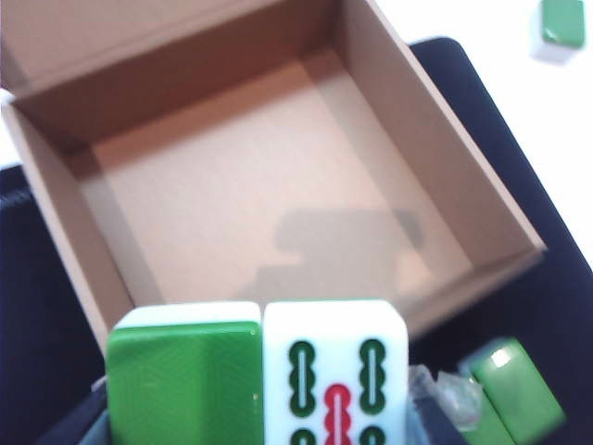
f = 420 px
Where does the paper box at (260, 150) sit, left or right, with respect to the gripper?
left

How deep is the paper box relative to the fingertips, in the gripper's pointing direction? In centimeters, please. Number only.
19.6

